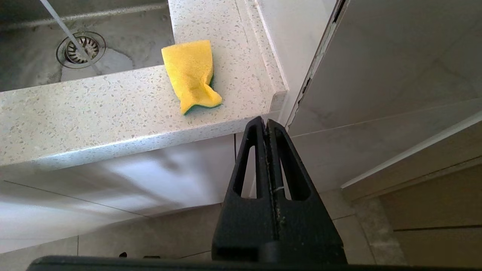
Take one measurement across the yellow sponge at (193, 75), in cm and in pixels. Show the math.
True span ≈ 4.9 cm
Edges: (170, 81), (213, 71)
Apparent span = √((213 − 170)² + (81 − 71)²) = 44 px
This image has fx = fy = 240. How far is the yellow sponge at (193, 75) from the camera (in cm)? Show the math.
Depth = focal length × true span ÷ apparent span = 240 × 4.9 ÷ 44 = 26.7 cm
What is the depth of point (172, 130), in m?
0.259
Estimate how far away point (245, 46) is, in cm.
30.4
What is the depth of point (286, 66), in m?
0.258
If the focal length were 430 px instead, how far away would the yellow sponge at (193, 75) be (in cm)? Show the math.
Depth = focal length × true span ÷ apparent span = 430 × 4.9 ÷ 44 = 47.9 cm
